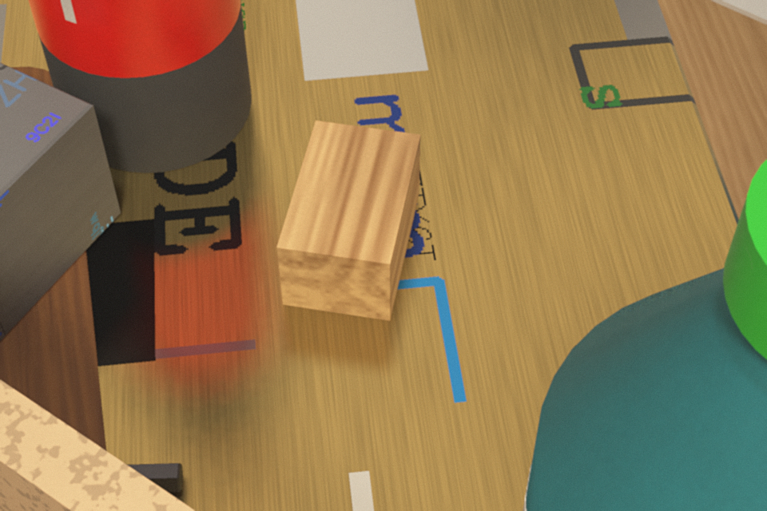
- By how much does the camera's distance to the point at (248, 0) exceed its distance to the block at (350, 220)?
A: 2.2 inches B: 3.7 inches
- B
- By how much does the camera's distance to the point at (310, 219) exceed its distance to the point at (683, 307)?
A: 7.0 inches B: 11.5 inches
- A
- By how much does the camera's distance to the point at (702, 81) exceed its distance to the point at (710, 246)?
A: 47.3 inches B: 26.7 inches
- A
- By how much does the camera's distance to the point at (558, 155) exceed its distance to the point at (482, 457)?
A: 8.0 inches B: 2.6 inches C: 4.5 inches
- B
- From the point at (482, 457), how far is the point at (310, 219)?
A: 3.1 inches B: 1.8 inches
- A
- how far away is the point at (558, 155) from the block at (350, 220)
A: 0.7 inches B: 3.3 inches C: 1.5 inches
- B
